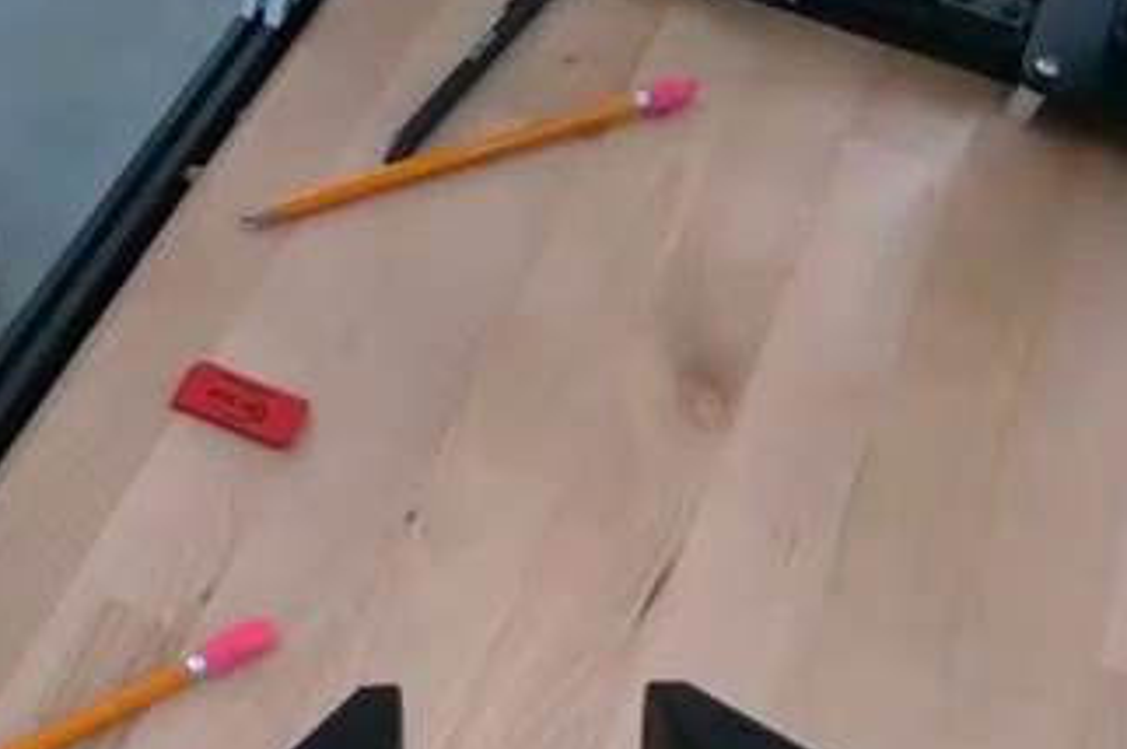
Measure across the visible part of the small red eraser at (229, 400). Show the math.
Actual span ≈ 4.9 cm
Endpoints: (182, 382), (303, 428)
Apparent span = √((303 − 182)² + (428 − 382)²) = 129 px
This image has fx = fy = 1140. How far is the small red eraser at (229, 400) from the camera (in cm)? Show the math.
Distance from the camera = focal length × actual span ÷ apparent span = 1140 × 4.9 ÷ 129 = 43.3 cm
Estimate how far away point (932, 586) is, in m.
0.395
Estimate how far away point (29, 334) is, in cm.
43.8
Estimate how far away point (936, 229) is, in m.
0.460
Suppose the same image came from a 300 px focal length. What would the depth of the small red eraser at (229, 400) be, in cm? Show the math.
Distance from the camera = focal length × actual span ÷ apparent span = 300 × 4.9 ÷ 129 = 11.4 cm
